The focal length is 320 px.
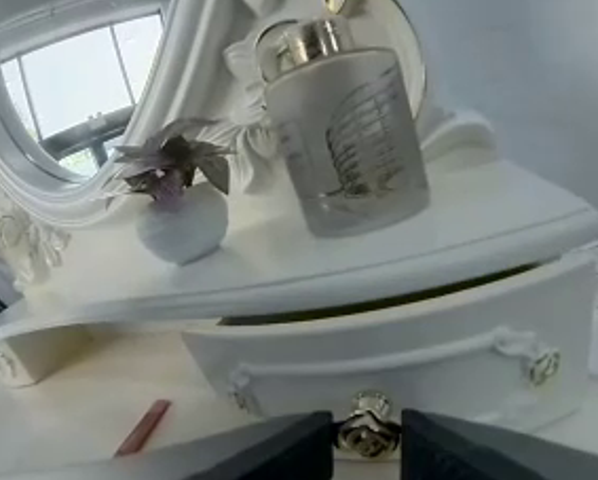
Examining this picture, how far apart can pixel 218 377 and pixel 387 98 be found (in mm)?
139

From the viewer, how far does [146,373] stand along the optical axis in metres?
0.286

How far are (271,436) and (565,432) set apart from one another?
11.7 centimetres

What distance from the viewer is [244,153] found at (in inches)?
10.02

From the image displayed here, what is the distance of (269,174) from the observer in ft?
0.847

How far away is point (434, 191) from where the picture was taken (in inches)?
6.45

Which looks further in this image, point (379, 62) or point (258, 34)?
point (258, 34)

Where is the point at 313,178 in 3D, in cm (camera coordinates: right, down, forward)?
(0.6, -2.7, 13.9)

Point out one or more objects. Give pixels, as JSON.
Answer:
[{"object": "small metal drawer knob", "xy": [364, 419]}]

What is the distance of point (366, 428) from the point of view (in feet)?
0.315

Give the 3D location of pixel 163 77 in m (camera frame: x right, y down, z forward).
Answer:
(-0.110, -0.127, 0.239)

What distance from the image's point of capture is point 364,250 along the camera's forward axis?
121 millimetres

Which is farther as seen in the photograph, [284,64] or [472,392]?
[284,64]

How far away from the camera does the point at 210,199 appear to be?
198 mm

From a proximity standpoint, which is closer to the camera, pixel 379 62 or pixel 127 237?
pixel 379 62

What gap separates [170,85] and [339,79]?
176 mm

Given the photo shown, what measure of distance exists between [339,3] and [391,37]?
4.4 centimetres

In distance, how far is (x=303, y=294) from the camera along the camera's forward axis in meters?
0.114
